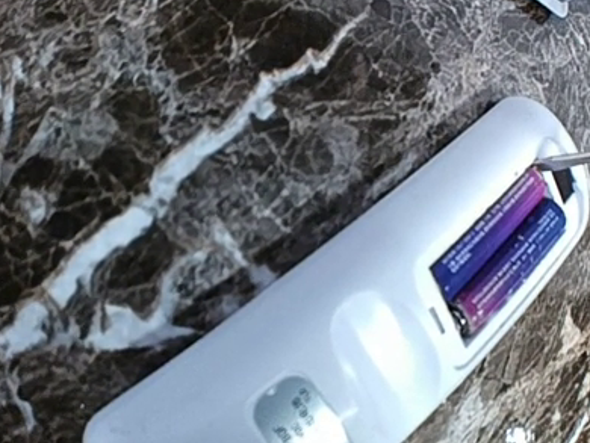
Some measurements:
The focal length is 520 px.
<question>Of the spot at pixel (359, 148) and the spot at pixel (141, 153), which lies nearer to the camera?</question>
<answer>The closer one is the spot at pixel (141, 153).</answer>
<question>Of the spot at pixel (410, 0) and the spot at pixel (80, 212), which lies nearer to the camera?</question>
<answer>The closer one is the spot at pixel (80, 212).</answer>
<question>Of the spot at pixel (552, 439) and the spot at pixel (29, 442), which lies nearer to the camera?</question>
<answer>The closer one is the spot at pixel (29, 442).</answer>
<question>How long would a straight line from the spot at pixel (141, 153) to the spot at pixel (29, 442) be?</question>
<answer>Roughly 2.4in.</answer>
